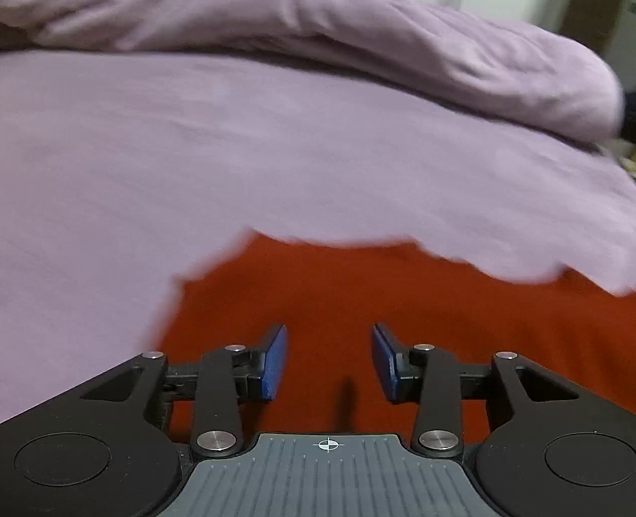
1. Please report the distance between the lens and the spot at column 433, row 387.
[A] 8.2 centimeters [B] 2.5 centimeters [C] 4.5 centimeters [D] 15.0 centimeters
[A]
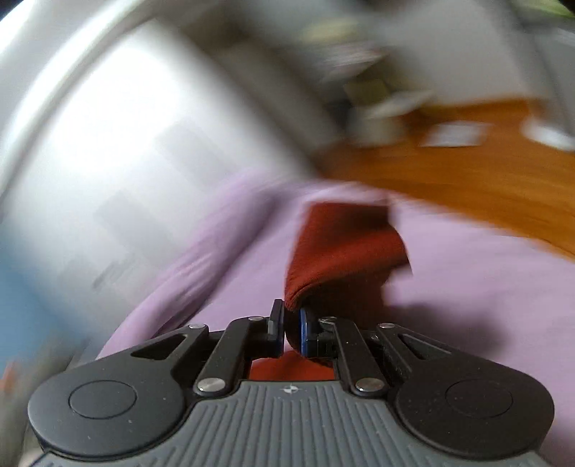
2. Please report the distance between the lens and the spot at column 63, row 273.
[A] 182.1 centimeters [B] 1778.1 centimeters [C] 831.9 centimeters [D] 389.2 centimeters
[A]
